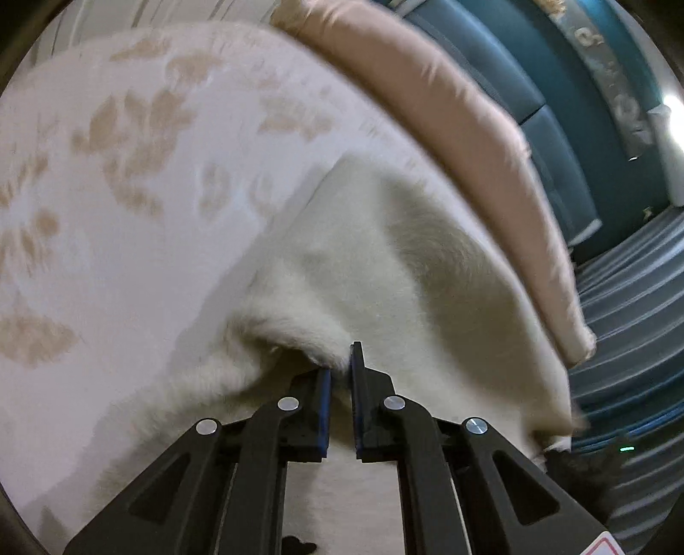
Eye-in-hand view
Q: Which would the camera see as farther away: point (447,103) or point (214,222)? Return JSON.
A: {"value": "point (447,103)"}
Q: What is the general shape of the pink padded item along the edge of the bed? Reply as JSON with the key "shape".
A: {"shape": "long roll"}
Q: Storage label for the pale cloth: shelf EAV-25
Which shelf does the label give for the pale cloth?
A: Shelf EAV-25
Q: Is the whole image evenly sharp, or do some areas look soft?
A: It is not evenly sharp; some areas, such as the fabric near the lower left, look soft and blurry.
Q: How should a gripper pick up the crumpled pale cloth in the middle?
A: Pinch a raised fold and lift gently
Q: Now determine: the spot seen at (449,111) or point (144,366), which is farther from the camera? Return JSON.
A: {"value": "spot seen at (449,111)"}
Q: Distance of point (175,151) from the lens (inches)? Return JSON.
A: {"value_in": 5.1}
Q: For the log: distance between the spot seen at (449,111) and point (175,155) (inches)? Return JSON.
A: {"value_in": 21.2}
